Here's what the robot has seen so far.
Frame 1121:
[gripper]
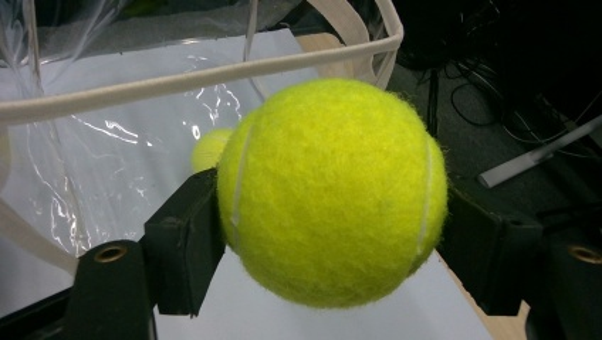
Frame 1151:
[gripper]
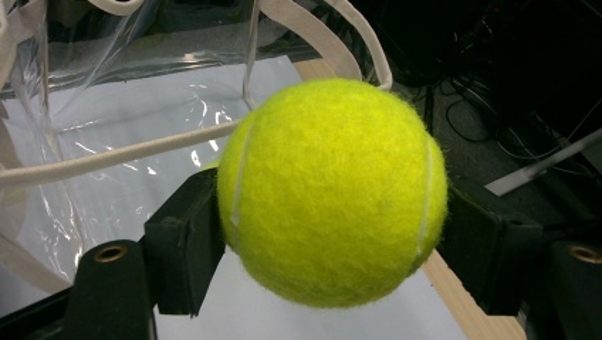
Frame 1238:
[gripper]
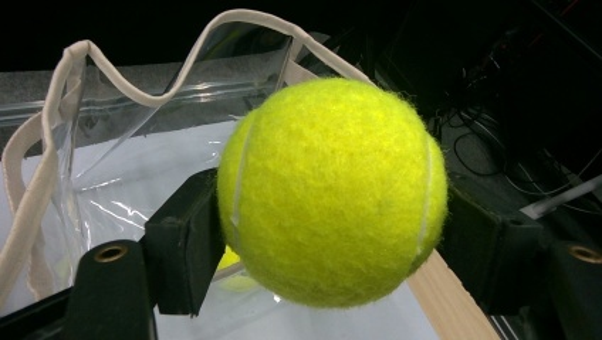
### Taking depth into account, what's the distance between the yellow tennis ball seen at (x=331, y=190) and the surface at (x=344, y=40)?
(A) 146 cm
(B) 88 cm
(A)

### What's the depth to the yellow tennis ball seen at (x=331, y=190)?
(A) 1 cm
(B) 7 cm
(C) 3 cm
(B)

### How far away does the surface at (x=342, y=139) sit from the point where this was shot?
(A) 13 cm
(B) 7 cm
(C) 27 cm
(B)

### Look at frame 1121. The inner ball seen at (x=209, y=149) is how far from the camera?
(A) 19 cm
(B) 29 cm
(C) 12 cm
(B)

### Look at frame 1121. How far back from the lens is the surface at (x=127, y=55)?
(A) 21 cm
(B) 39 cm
(B)

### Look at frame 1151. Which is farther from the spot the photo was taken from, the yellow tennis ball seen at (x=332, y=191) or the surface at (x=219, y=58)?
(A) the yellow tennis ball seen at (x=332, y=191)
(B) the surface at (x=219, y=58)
(B)

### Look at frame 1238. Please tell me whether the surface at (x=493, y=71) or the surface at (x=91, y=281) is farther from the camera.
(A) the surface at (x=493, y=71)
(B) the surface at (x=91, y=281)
(A)

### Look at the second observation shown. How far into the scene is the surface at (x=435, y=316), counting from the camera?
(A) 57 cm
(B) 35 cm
(B)

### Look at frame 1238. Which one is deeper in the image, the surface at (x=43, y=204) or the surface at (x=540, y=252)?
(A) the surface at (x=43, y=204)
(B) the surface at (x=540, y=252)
(A)

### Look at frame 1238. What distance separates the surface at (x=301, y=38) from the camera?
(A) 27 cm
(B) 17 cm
(A)

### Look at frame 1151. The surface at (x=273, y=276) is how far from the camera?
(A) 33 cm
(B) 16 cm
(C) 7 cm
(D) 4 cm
(C)

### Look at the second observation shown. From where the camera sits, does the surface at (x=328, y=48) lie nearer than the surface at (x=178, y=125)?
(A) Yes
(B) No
(A)

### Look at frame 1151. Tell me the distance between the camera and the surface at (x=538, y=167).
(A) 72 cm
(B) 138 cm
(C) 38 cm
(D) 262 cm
(B)

